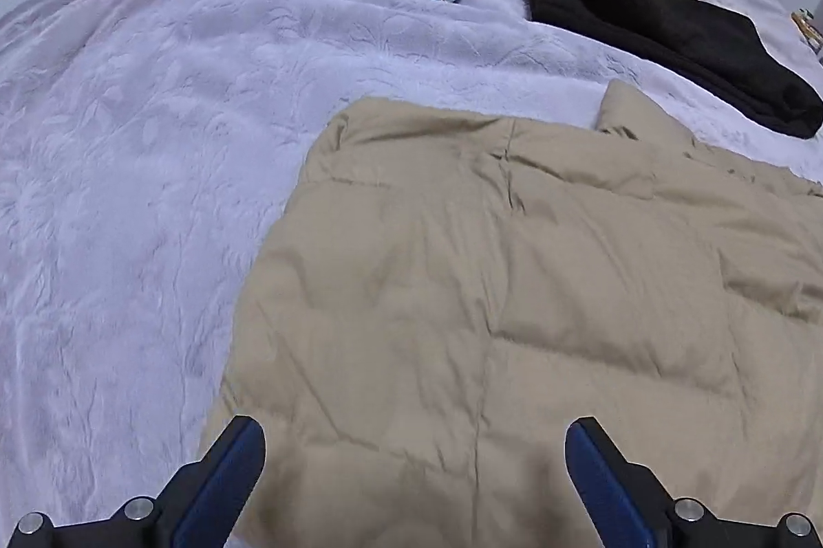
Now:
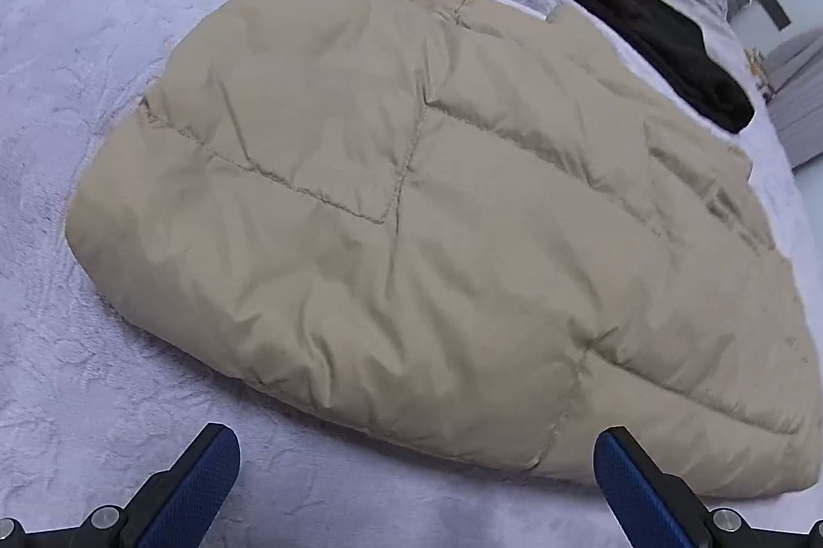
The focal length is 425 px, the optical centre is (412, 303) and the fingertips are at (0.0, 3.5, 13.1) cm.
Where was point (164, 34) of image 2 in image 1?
[220, 246]
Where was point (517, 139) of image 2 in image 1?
[585, 354]
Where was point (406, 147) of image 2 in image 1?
[477, 394]
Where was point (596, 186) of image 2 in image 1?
[666, 375]
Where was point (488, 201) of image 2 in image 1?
[558, 435]
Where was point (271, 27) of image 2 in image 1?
[321, 269]
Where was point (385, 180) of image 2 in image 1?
[462, 433]
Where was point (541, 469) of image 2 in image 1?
out of view
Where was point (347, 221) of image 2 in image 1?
[432, 477]
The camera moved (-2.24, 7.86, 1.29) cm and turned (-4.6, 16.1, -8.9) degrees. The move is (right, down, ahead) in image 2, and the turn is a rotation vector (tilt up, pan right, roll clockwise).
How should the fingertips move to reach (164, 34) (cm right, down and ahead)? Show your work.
Match in image 1: (220, 246)
Lens distortion: too large to triangulate
Depth by eye ≈ 17.0 cm
Right of the camera ≈ -13.8 cm
Down from the camera ≈ -15.0 cm
From the fingertips = (right, down, depth) − fingertips = (-13.8, -15.0, 17.0) − (0.0, 3.5, 13.1) = (-13.8, -18.5, 3.9) cm
Between the fingers? no
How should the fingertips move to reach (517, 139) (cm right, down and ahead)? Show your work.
Match in image 1: (585, 354)
Lens distortion: too large to triangulate
Depth by eye ≈ 16.5 cm
Right of the camera ≈ 4.4 cm
Down from the camera ≈ -6.9 cm
From the fingertips = (right, down, depth) − fingertips = (4.4, -6.9, 16.5) − (0.0, 3.5, 13.1) = (4.4, -10.4, 3.4) cm
Between the fingers? no
